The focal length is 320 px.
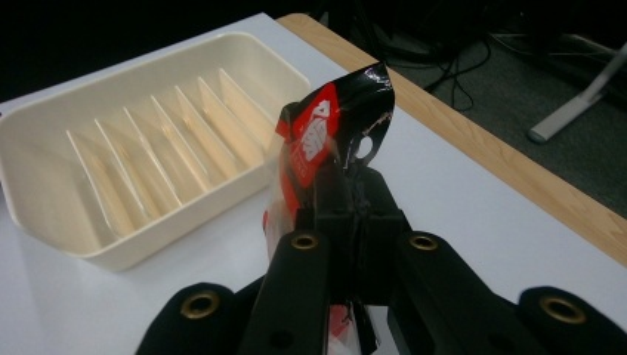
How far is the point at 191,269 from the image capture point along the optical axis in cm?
27.6

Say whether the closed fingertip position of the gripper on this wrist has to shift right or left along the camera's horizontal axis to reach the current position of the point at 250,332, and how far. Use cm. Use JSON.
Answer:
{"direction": "left", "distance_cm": 1.9}

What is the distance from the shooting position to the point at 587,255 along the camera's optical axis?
0.958 ft

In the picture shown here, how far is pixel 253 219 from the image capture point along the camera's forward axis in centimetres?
30.6

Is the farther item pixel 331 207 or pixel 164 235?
pixel 164 235

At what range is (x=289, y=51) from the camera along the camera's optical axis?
0.481 m

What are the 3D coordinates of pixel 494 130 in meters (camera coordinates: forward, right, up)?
(1.263, 0.717, 0.182)

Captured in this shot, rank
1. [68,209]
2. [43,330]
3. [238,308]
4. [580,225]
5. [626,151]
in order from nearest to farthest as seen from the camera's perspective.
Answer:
[238,308]
[43,330]
[68,209]
[580,225]
[626,151]

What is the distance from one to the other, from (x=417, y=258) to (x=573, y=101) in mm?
1670

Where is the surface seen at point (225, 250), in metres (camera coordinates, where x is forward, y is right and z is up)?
(0.287, -0.078, -0.066)

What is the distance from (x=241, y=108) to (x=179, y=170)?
93mm

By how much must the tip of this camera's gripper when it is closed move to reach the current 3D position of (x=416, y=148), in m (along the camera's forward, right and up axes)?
(0.255, 0.109, 0.039)

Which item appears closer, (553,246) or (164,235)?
(164,235)

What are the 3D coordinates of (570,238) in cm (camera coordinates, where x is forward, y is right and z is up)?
(30.2, 24.3, -5.9)

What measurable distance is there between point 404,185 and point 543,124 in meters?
1.219

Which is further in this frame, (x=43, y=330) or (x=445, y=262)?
(x=43, y=330)

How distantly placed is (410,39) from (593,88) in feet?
2.593

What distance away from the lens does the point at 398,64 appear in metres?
1.525

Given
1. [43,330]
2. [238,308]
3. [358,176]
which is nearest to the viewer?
[238,308]

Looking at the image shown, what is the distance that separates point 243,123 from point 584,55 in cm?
178.9

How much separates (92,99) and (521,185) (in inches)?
17.62

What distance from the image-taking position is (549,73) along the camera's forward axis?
150.1 centimetres

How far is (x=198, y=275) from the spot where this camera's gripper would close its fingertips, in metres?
0.207

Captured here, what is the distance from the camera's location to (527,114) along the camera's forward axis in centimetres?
132.1

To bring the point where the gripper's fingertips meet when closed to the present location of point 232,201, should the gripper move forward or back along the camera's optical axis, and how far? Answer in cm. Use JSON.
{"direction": "forward", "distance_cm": 18.6}

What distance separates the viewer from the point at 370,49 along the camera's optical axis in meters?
1.438

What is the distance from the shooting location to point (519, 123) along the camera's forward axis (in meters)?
1.288
